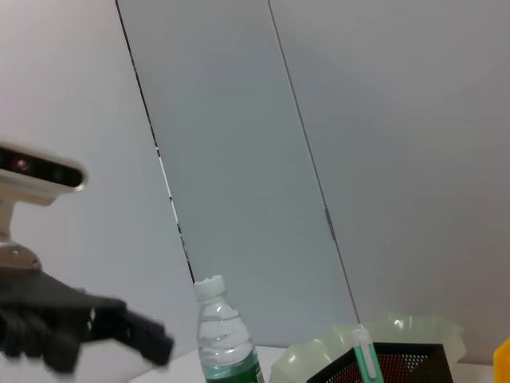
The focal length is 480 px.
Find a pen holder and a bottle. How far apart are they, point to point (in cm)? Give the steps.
Pen holder: pixel (394, 363), depth ~ 36.9 cm
Bottle: pixel (227, 343), depth ~ 50.3 cm
Gap across the image ~ 13.9 cm
Depth gap = 50.3 - 36.9 = 13.4 cm
Distance = sqrt(gap across the image**2 + depth gap**2) = sqrt(13.9**2 + 13.4**2) = 19.3 cm
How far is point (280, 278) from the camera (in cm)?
79.7
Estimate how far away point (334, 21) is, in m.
0.62
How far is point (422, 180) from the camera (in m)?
0.57
